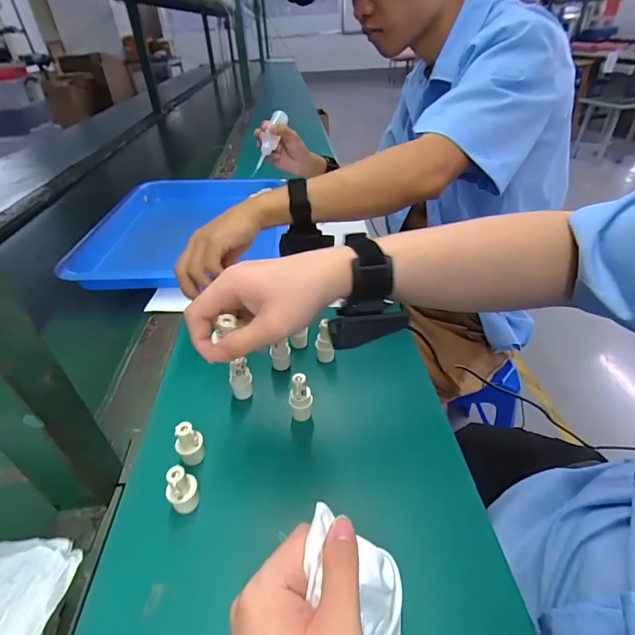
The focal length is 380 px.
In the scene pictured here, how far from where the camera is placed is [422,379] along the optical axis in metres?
0.410

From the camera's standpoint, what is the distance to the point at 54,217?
112.5cm

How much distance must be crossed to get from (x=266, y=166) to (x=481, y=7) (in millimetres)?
479

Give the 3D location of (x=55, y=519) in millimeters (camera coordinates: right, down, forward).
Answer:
(-217, 167, 313)

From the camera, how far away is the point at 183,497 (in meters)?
0.302

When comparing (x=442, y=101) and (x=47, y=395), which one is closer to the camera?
(x=47, y=395)

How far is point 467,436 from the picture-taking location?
0.542m

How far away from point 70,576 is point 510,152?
61.8cm

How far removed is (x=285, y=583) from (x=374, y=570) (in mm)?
59

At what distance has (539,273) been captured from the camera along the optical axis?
32.8cm

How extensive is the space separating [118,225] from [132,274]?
31.3 cm

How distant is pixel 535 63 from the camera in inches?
19.07

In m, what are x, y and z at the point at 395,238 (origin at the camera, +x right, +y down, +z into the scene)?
(0.065, -0.066, 0.314)

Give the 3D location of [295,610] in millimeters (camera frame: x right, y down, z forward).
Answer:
(-12, 153, 198)

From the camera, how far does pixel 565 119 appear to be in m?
0.591

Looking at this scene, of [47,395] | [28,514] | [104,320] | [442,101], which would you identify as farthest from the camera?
[104,320]

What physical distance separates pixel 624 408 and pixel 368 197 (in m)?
1.279

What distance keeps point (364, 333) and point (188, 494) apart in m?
0.195

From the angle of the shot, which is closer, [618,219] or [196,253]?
[618,219]

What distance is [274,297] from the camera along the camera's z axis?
28.3cm

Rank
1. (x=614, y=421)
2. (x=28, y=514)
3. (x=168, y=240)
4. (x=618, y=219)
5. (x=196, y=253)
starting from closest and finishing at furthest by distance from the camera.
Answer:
(x=618, y=219), (x=28, y=514), (x=196, y=253), (x=168, y=240), (x=614, y=421)

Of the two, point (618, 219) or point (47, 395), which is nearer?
point (47, 395)

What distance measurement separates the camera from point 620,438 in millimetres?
1218
